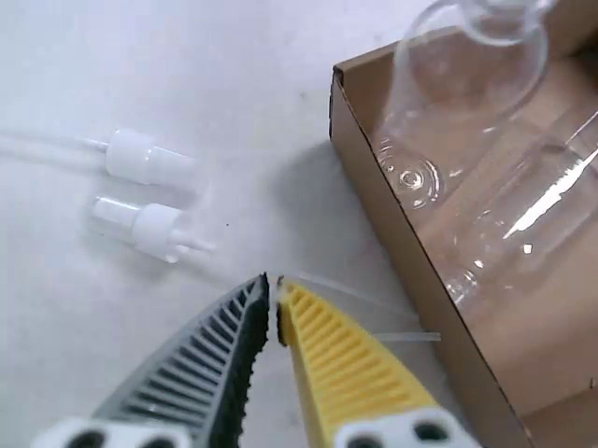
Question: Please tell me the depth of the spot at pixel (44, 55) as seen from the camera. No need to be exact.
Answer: 0.28 meters

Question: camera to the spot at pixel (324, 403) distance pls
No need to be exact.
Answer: 0.09 meters

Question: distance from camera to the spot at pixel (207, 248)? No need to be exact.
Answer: 0.21 meters

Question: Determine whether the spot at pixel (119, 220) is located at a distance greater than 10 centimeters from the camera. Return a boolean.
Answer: true

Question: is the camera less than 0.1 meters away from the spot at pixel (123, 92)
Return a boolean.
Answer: false

